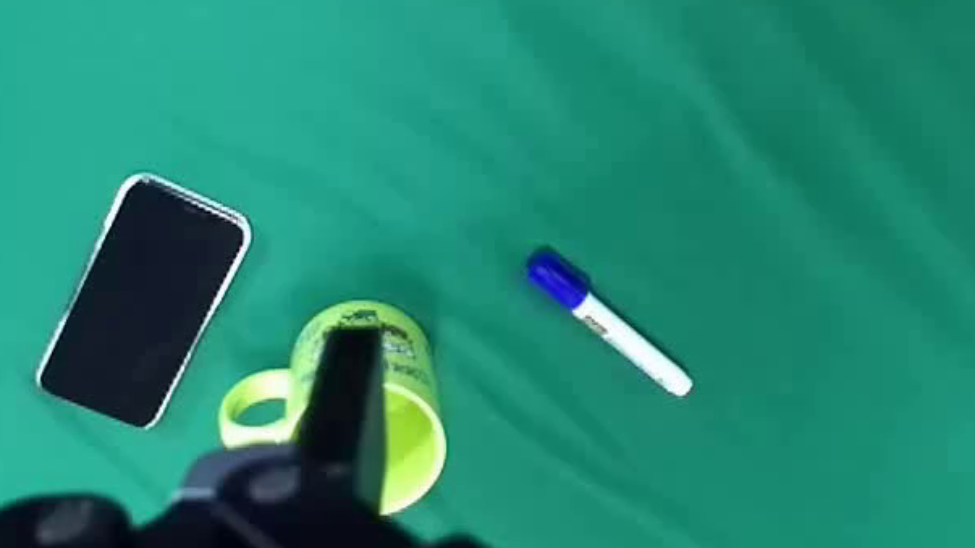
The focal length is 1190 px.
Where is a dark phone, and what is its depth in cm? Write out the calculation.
Location: (177, 240)
Endpoints: (84, 275), (201, 329)
Size in pixels = √((201 − 84)² + (329 − 275)²) = 129 px
Physical size ≈ 7.2 cm
Depth = focal length × physical size ÷ size in pixels = 1190 × 7.2 ÷ 129 = 66.4 cm
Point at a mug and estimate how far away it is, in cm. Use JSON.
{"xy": [406, 349], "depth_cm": 66.1}
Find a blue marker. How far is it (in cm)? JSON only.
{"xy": [550, 269], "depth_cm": 68.8}
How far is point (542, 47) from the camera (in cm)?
64.5
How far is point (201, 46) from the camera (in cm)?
62.5
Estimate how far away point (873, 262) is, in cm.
72.2
